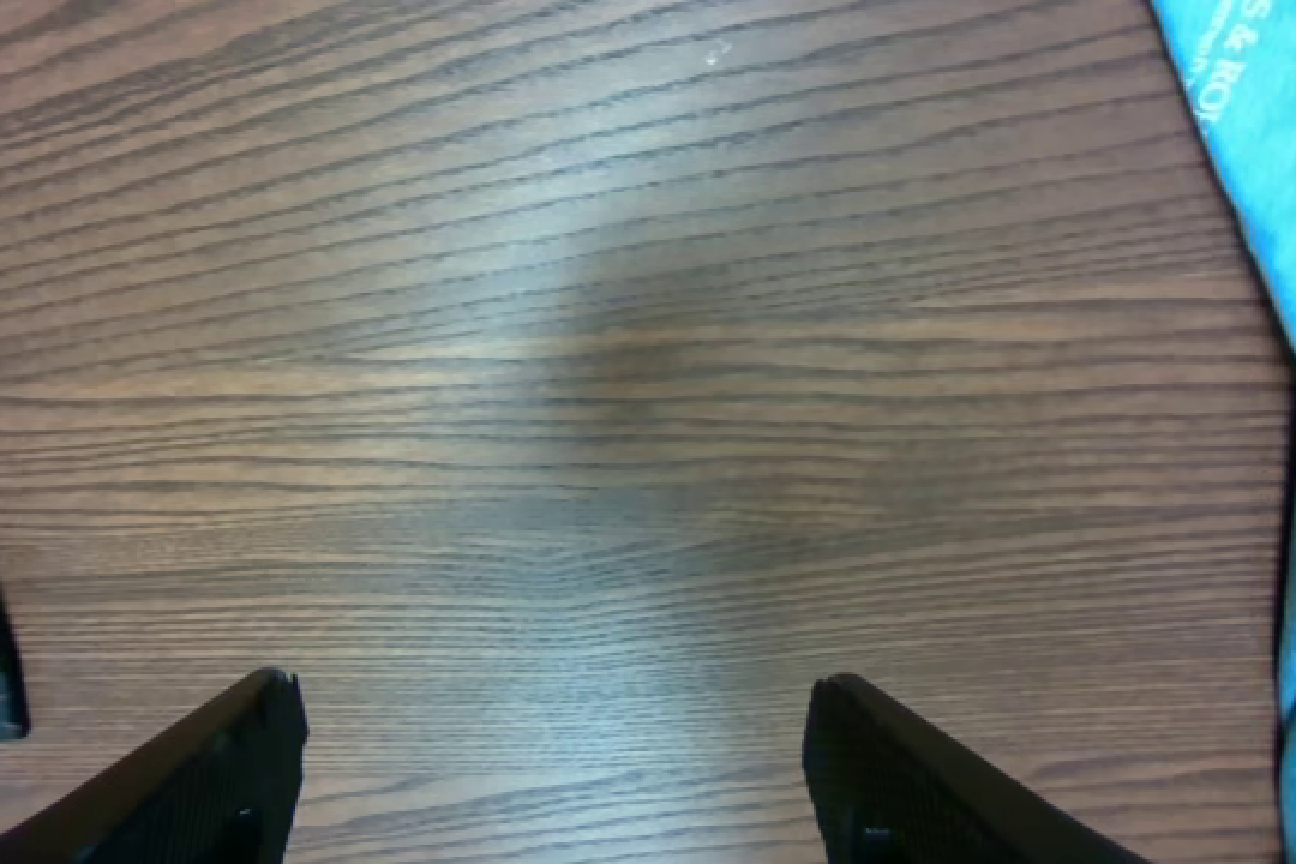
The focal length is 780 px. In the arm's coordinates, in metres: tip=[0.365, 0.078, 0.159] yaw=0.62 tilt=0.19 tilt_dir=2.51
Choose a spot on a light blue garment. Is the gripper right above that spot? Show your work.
Light blue garment: pixel (1244, 44)
Going straight down, the gripper lands at: (586, 411)
Gap right in the picture: about 0.176 m
Gap up in the picture: about 0.109 m
Picture right, in the arm's axes = (cos(yaw), sin(yaw)) = (cos(0.62), sin(0.62)) = (0.814, 0.581)
Picture up, in the arm's axes = (-sin(yaw), cos(yaw)) = (-0.581, 0.814)
Move = gap right * picture right + gap up * picture up = 0.176 * (0.814, 0.581) + 0.109 * (-0.581, 0.814) = (0.080, 0.191) m
Target = tip + move = (0.365, 0.078) + (0.080, 0.191) = (0.445, 0.269) m
Distance to move = sqrt(0.080^2 + 0.191^2) = 0.207 m
Lined up (within 0.02 m)? 0.207 >= 0.02, so no
